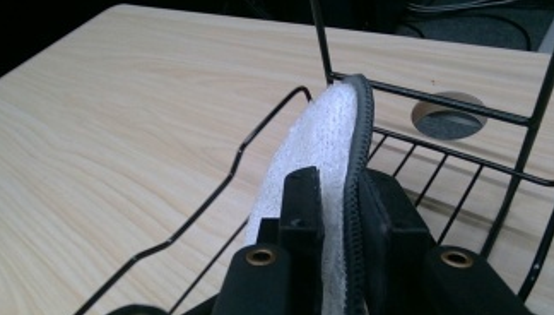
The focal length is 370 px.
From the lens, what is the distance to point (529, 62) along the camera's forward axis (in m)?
0.257

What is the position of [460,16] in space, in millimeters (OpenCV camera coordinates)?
(691, -530, 1368)

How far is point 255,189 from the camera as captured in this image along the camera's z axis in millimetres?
251

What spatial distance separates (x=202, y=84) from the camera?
35.9 centimetres

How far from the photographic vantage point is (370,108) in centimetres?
12.7

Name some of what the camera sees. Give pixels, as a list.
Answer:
- wire rack (192, 221)

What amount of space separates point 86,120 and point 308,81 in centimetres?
22.3

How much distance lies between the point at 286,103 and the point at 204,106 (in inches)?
3.08

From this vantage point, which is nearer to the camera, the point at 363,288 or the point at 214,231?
the point at 363,288

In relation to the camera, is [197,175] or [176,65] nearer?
[197,175]

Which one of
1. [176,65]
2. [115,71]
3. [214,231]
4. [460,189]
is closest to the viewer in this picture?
[460,189]

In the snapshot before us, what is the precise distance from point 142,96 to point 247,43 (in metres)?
0.117

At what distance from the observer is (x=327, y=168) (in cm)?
11.8

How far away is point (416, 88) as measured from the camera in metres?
0.272

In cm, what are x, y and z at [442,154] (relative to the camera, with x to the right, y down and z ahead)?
(10.2, -0.2, 22.4)

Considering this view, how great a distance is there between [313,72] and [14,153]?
0.975 feet

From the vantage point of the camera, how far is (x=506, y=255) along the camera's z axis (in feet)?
0.572

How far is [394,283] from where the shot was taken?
0.072 m
